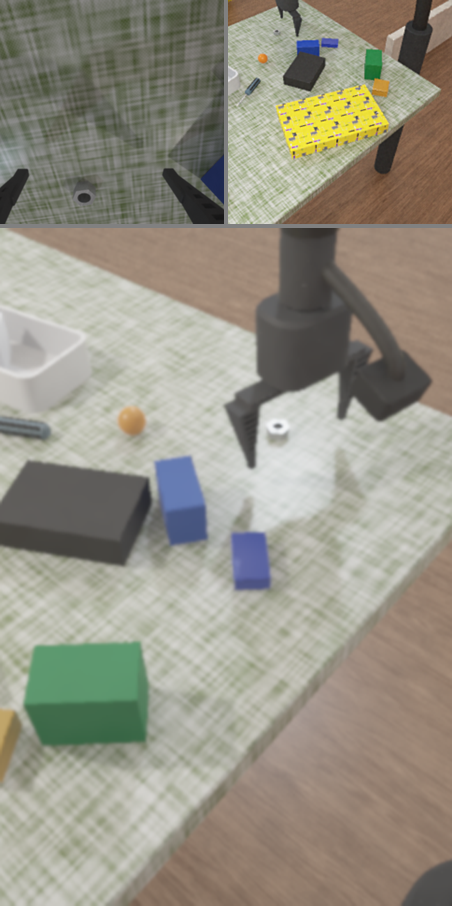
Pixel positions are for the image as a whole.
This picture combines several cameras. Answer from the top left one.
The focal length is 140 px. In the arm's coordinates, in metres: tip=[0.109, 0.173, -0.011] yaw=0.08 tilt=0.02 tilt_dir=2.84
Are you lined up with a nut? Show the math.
Nut: at (84, 197)
Spot straight below the gripper: (96, 155)
Error right in the picture ≈ -0.011 m
Error up in the picture ≈ -0.046 m
Picture right, in the arm's axes = (cos(yaw), sin(yaw)) = (cos(0.08), sin(0.08)) = (0.997, 0.080)
Picture up, in the arm's axes = (-sin(yaw), cos(yaw)) = (-0.080, 0.997)
Move = error right × picture right + error up × picture up = -0.011 × (0.997, 0.080) + (-0.046) × (-0.080, 0.997) = (-0.007, -0.047) m
Goal = tip + move = (0.109, 0.173) + (-0.007, -0.047) = (0.102, 0.126) m
Length of the move = √((-0.007)² + (-0.047)²) = 0.048 m
Lined up (within 0.02 m)? 0.048 ≥ 0.02, so no
